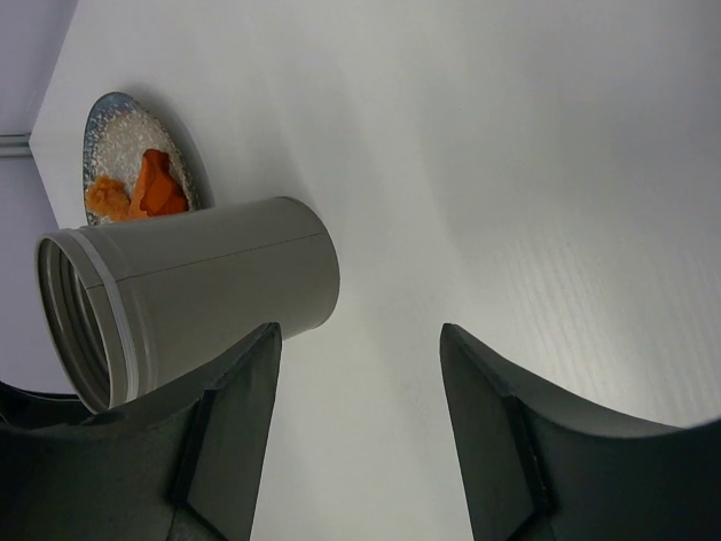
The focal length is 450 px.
1. is the point at (350, 399) closer than 20 centimeters to the camera
Answer in JSON.
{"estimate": false}
2. what depth is the point at (331, 99) at
(in cm) Roughly is fine. Answer in JSON.
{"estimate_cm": 28}
3. Looking at this photo, what's the depth of the point at (145, 391), in cm? Roughly is fine. Answer in JSON.
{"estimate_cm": 23}
4. Give the 3D distance separating the point at (331, 99) and the point at (486, 123). (in cm) Roughly is fine. Answer in JSON.
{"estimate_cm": 11}
5. Guess how far the point at (196, 32) is from the lens. (in cm) Roughly is fine. Answer in JSON.
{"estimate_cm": 36}
6. camera to the point at (456, 500) distance pls
(in cm) Roughly is fine. Answer in JSON.
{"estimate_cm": 29}
7. Which sits closer to the camera, the point at (515, 374) or the point at (486, 123), in this frame? Answer in JSON.
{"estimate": "point at (515, 374)"}
